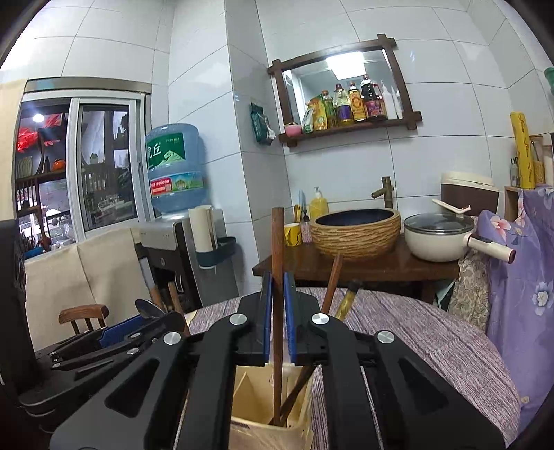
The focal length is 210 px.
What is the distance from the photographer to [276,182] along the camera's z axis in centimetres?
107.6

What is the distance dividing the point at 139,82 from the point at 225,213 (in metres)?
0.93

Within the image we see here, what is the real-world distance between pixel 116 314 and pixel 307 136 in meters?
1.28

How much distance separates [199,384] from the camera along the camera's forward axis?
4.3 cm

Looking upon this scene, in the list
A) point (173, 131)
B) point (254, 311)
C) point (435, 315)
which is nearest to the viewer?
point (254, 311)

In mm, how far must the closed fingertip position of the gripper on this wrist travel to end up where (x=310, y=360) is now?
68

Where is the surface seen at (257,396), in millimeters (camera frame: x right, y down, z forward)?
(-22, 188, 175)

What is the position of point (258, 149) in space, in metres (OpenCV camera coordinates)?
(-0.089, -0.346, 0.946)

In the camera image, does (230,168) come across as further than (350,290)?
Yes

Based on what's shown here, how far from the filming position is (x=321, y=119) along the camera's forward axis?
945mm

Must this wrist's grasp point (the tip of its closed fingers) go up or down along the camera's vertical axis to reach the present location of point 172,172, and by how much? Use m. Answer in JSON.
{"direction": "up", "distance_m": 0.240}

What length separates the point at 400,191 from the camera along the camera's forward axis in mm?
924

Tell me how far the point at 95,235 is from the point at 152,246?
304 millimetres

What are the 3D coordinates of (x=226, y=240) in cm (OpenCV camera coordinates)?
(-21.8, 7.2, 89.2)

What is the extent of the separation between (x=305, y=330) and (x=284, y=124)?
1187mm

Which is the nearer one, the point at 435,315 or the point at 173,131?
the point at 435,315

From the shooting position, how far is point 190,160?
81.1cm

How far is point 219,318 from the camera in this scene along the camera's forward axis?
0.50m

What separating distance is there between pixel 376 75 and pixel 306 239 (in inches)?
37.58

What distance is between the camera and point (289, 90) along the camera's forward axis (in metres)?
1.07

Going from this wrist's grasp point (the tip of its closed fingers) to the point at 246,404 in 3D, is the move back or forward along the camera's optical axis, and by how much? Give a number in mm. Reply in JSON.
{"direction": "forward", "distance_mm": 29}

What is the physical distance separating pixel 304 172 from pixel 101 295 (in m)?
1.20

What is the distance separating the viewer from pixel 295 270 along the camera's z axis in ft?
2.50

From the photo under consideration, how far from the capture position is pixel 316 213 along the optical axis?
1076 mm

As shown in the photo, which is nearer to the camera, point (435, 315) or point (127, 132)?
point (435, 315)

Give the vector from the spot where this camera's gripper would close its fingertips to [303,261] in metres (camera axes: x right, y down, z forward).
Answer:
(0.101, 0.115, 0.704)

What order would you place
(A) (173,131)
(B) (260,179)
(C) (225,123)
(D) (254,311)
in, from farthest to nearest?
(B) (260,179) → (C) (225,123) → (A) (173,131) → (D) (254,311)
